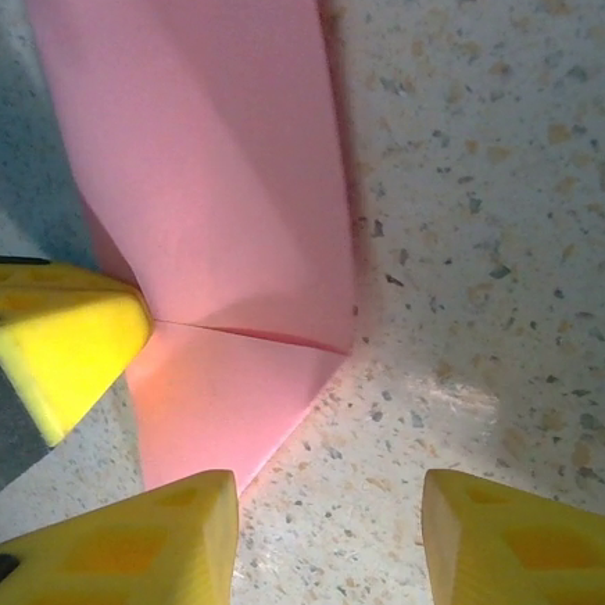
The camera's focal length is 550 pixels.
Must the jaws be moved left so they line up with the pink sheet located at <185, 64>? yes
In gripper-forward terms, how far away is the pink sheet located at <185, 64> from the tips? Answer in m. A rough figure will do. 0.06
